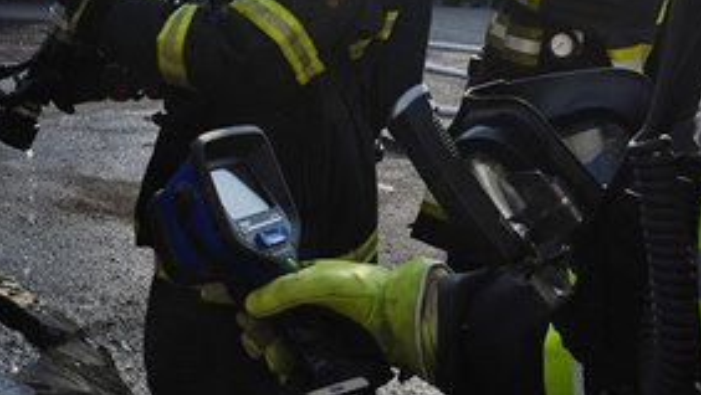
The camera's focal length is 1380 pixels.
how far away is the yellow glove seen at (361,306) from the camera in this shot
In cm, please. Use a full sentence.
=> Looking through the camera, the yellow glove seen at (361,306) is about 144.9 centimeters away.
